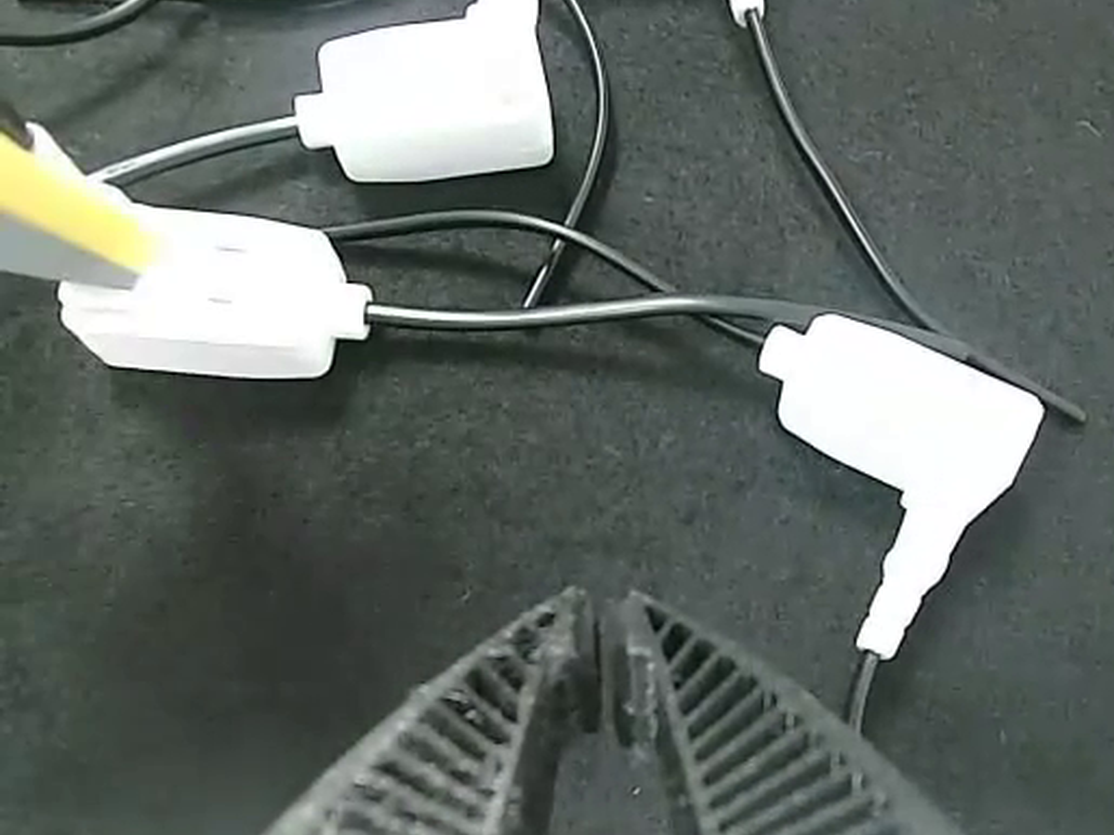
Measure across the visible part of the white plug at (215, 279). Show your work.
Real size ≈ 3.3 cm
Endpoints: (206, 375), (221, 216)
Apparent size = √((221 − 206)² + (375 − 216)²) = 160 px
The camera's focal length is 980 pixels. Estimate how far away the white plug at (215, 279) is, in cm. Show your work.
Depth = focal length × real size ÷ apparent size = 980 × 3.3 ÷ 160 = 20.2 cm
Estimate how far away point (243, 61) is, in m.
0.24
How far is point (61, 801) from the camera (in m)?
0.18
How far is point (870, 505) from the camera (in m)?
0.21
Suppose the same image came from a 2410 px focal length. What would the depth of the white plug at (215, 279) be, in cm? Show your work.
Depth = focal length × real size ÷ apparent size = 2410 × 3.3 ÷ 160 = 49.7 cm
